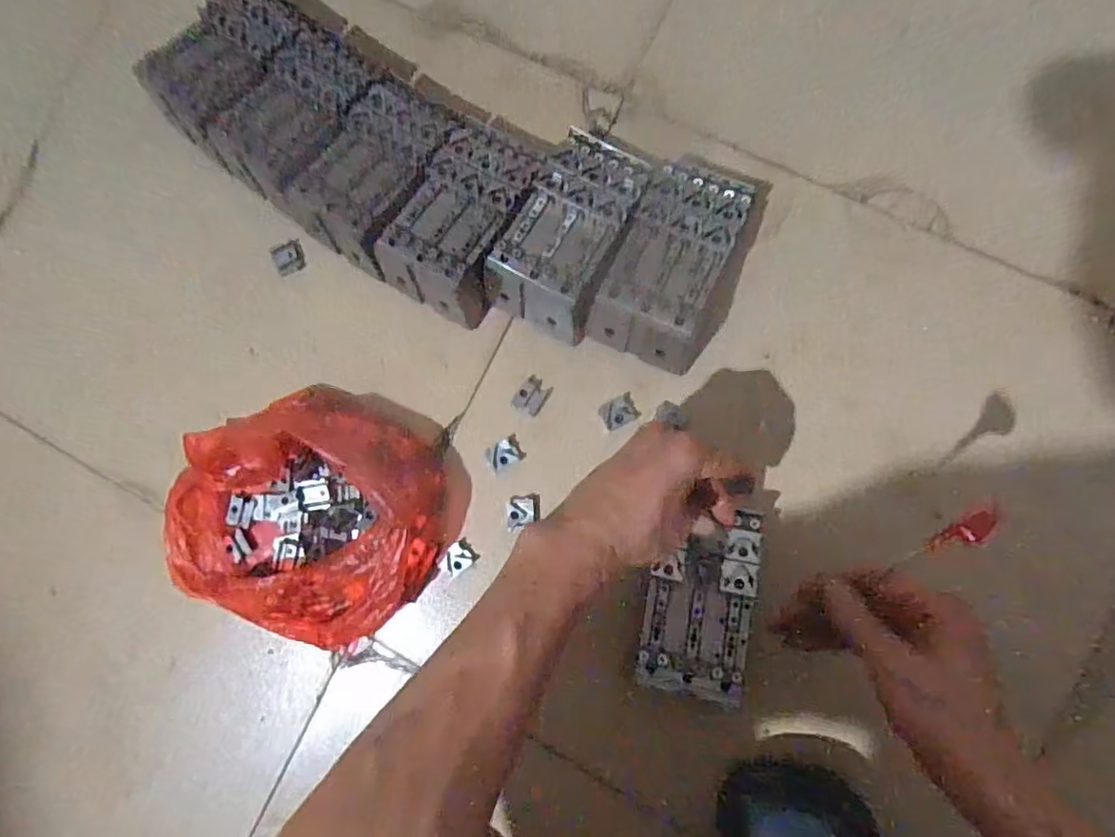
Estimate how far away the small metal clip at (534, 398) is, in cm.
49.1
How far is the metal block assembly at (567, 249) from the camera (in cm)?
46.5
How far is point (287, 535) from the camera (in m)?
0.45
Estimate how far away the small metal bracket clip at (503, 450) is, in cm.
49.1
